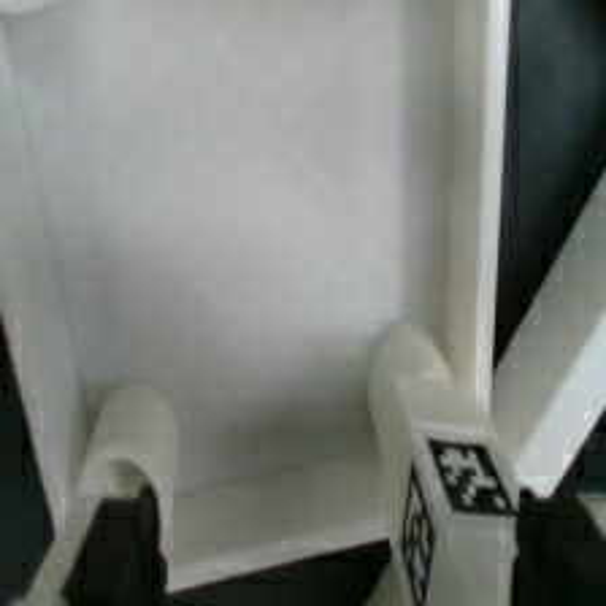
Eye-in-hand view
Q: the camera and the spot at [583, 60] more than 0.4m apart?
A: no
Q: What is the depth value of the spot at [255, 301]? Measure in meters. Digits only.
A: 0.172
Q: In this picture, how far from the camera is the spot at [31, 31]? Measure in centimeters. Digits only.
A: 14.1
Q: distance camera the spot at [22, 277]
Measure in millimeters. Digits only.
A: 143
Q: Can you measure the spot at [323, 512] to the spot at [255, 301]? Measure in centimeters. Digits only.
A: 5.8
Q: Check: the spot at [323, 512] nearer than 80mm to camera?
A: no
